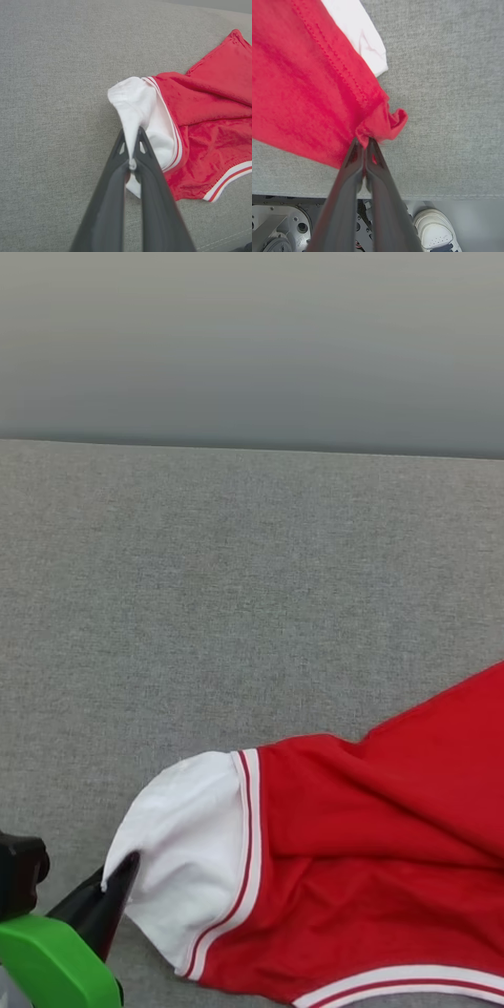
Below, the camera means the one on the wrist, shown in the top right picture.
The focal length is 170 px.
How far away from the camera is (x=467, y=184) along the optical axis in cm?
13.5

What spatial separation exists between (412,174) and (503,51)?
3.83 inches

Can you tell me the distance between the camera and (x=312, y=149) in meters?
0.120

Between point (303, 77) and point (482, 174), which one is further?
point (482, 174)

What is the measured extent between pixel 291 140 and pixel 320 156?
24 millimetres

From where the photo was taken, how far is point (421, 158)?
0.427 feet

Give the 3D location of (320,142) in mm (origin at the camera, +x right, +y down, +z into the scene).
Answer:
(-41, 12, 119)

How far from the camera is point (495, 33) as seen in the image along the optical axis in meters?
0.105

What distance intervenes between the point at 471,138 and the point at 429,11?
0.085 meters

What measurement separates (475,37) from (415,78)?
0.040 meters

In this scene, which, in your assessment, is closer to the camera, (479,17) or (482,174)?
(479,17)

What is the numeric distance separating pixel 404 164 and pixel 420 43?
0.083 metres

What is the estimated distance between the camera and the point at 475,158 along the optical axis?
129 mm

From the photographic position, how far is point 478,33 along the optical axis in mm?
105

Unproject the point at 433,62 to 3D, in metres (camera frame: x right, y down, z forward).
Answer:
(0.033, -0.038, 0.108)

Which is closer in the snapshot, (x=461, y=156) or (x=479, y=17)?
(x=479, y=17)

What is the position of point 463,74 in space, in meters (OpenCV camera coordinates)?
(0.051, -0.031, 0.110)

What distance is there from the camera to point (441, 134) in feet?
0.407

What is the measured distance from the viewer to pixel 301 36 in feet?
0.316

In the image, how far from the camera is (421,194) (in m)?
0.139

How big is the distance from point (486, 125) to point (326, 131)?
0.107 metres
